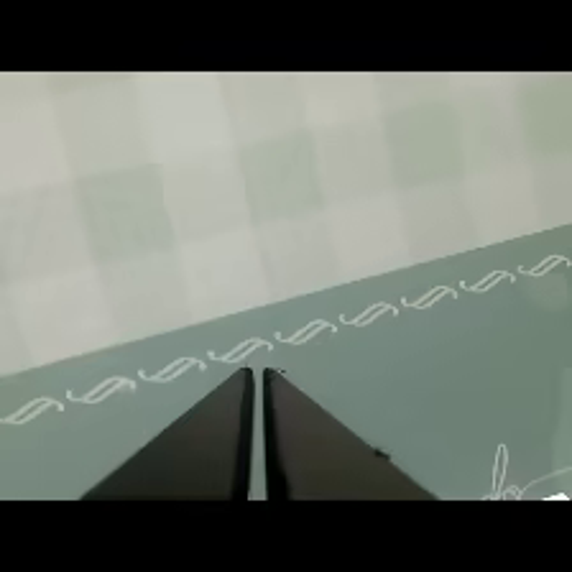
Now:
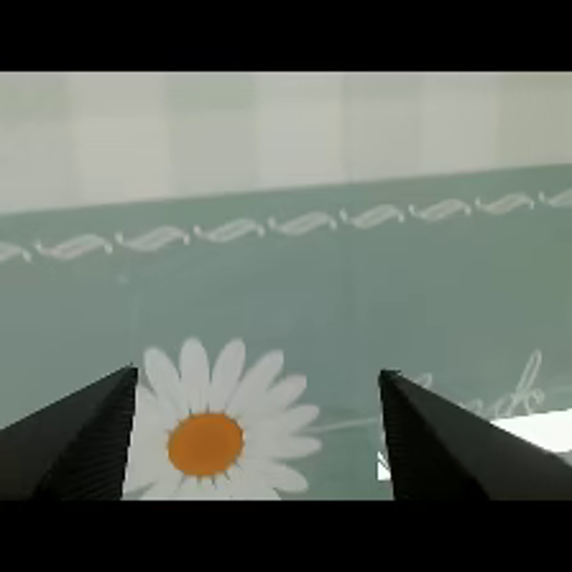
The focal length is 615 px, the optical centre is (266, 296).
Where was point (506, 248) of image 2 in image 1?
[449, 350]
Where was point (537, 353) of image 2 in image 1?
[502, 447]
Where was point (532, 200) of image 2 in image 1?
[464, 301]
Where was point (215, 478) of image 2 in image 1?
out of view
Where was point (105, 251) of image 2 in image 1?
[58, 409]
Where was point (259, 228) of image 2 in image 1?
[203, 365]
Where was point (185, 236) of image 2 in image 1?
[131, 381]
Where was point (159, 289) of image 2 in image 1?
[114, 438]
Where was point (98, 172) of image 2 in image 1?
[43, 336]
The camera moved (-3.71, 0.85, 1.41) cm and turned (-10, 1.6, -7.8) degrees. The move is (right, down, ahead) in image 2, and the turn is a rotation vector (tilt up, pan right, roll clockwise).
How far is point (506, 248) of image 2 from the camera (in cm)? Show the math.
In image 1: (449, 350)
Lens distortion: small
With the camera's turn undone = (449, 350) rotated by (10, -1.6, 7.8) degrees = (428, 266)
Disparity in x = 428 - 506 = -78 px
Pixels from centre = 428 - 266 = 162 px
Depth = (focal length * move right - pixels from centre * move ahead) / disparity = (615 * (-3.71) - 162 * 1.41) / (-78) = (-2281.65 - 228.42) / (-78) = -2510.07 / (-78) = 32.2 cm
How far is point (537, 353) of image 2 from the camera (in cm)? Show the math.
In image 1: (502, 447)
Lens distortion: small
With the camera's turn undone = (502, 447) rotated by (10, -1.6, 7.8) degrees = (461, 364)
Disparity in x = 461 - 537 = -76 px
Pixels from centre = 461 - 266 = 195 px
Depth = (focal length * move right - pixels from centre * move ahead) / disparity = (615 * (-3.71) - 195 * 1.41) / (-76) = (-2281.65 - 274.95) / (-76) = -2556.6 / (-76) = 33.6 cm
